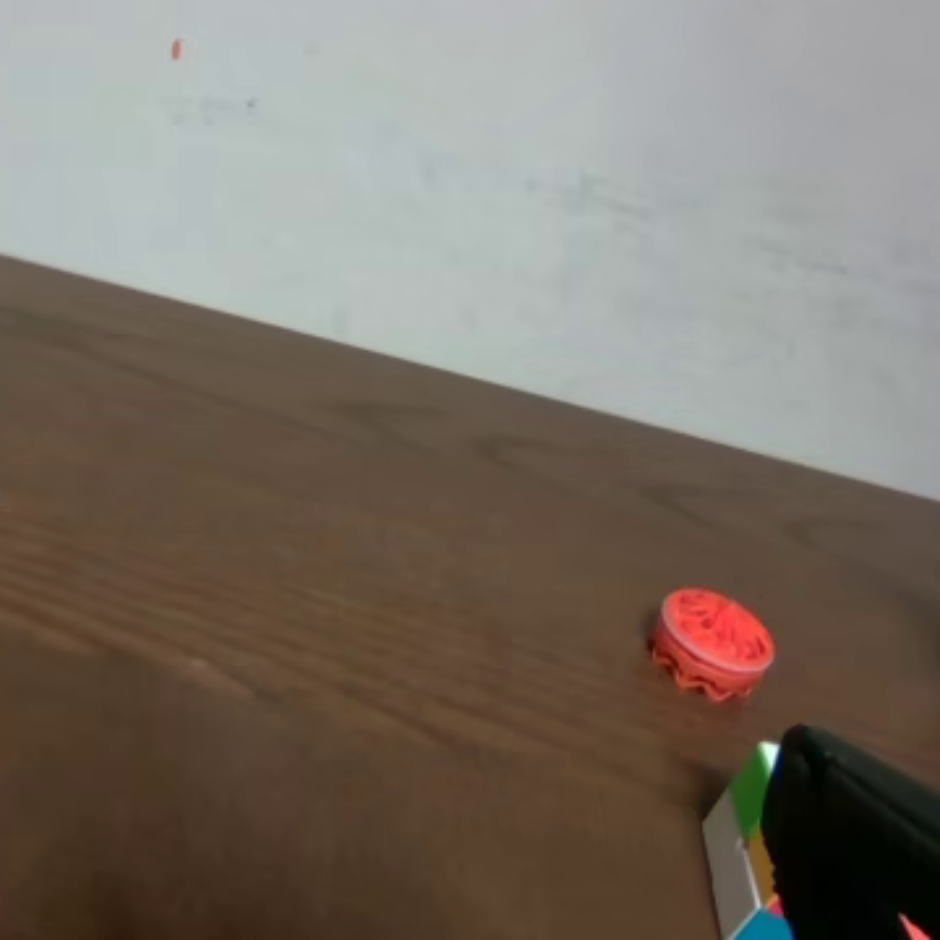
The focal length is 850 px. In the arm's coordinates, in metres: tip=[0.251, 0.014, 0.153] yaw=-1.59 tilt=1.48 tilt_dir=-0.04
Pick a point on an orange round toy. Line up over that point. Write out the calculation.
Orange round toy: pixel (714, 643)
Spot straight below the gripper: below the image
Gap right in the image ≈ 0.199 m
Gap up in the image ≈ 0.218 m
Image right, in the arm's axes = (cos(yaw), sin(yaw)) = (cos(-1.59), sin(-1.59)) = (-0.019, -1.000)
Image up, in the arm's axes = (-sin(yaw), cos(yaw)) = (1.000, -0.019)
Move = gap right · image right + gap up · image up = 0.199 · (-0.019, -1.000) + 0.218 · (1.000, -0.019) = (0.214, -0.203) m
New position = tip + move = (0.251, 0.014) + (0.214, -0.203) = (0.465, -0.189) m
Length of the move = √(0.214² + (-0.203)²) = 0.295 m
Lined up to begin with (within 0.02 m)? 0.295 ≥ 0.02, so no
